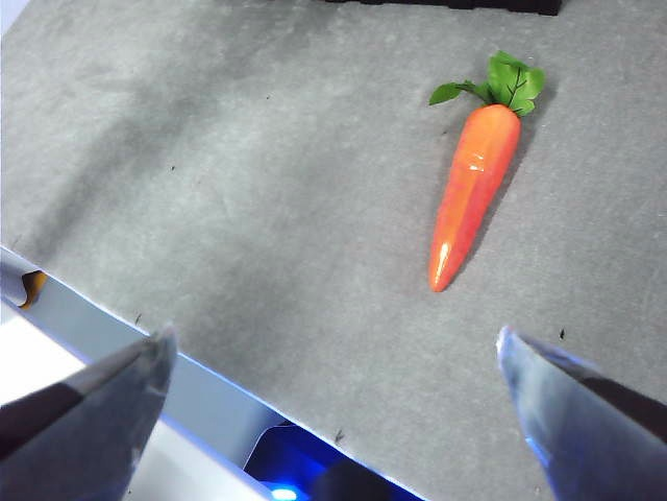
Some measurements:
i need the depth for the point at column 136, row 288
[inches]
17.4 inches
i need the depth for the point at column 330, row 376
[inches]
13.6 inches
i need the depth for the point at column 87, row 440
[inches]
3.6 inches
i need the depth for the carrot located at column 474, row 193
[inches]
12.9 inches
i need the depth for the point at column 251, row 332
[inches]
15.0 inches
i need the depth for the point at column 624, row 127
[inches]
13.2 inches
